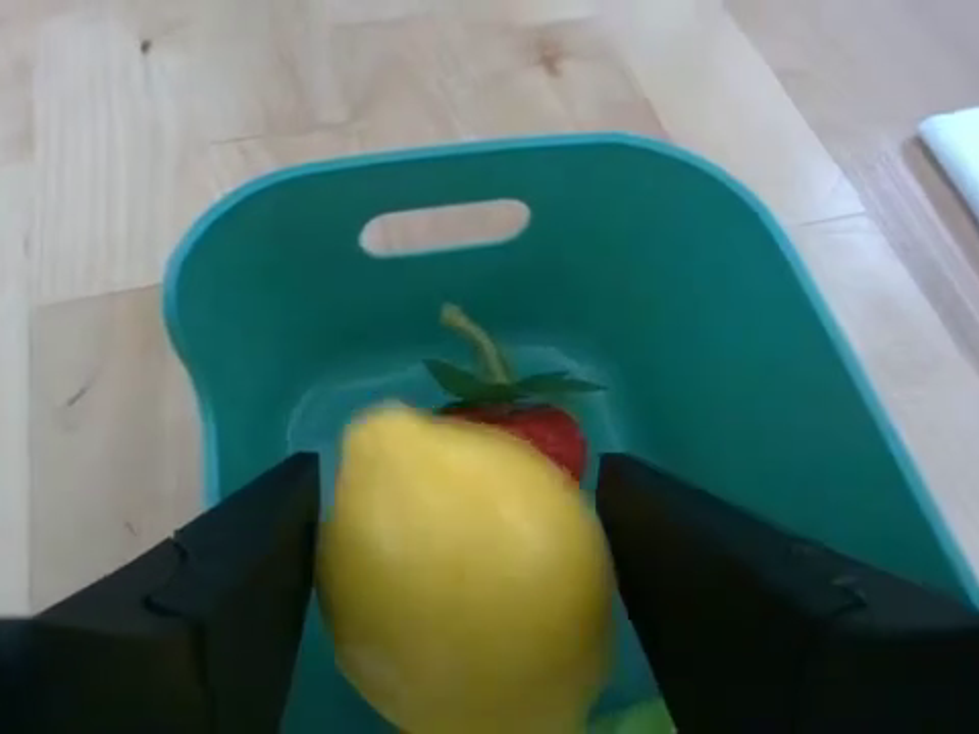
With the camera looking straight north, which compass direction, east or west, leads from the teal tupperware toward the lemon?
west
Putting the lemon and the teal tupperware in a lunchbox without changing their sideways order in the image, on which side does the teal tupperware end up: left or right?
right
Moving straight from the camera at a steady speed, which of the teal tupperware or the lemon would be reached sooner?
the lemon
